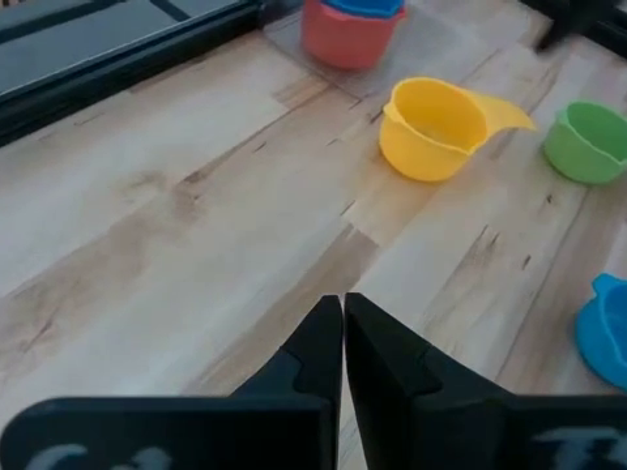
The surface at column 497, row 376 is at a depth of 0.25 m.
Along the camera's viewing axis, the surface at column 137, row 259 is 0.24 m out.
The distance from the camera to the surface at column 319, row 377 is 0.06 m.
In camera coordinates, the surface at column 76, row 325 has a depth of 0.21 m.
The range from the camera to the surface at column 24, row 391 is 0.19 m.
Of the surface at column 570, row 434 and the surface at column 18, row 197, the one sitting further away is the surface at column 18, row 197.
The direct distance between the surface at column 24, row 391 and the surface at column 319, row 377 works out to 0.20 m.
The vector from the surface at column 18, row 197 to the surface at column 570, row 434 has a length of 0.29 m.
